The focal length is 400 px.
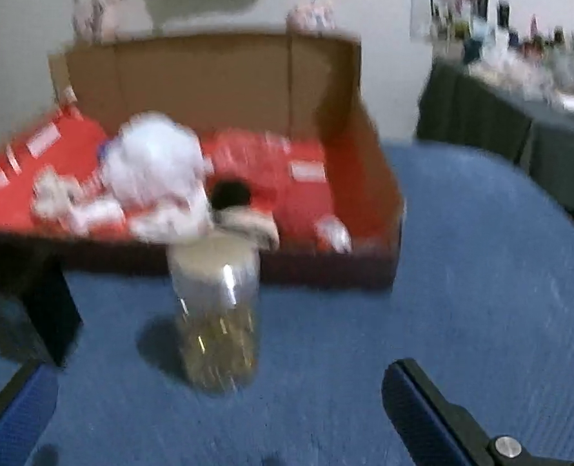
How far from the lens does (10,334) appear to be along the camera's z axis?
0.169 metres

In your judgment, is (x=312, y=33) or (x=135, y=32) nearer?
(x=312, y=33)

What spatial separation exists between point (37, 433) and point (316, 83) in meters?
0.421

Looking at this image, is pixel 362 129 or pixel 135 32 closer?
pixel 362 129

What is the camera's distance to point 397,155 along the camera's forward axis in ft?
1.533

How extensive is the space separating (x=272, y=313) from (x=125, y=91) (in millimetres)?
345

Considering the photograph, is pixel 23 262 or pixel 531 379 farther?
pixel 531 379

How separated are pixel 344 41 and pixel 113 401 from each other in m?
0.394

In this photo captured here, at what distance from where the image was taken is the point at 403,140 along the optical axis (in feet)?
4.575

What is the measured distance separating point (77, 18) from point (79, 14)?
0.052 ft

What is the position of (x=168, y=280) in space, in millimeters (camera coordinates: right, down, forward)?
(-80, 32, 256)

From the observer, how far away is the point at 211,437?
0.167 metres

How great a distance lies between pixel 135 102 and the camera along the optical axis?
0.437 m

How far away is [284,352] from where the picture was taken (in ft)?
0.707

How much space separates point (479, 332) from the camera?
0.232 meters

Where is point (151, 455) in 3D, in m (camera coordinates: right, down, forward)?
(-0.060, 0.104, 0.155)

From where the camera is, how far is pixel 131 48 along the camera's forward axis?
40.0cm
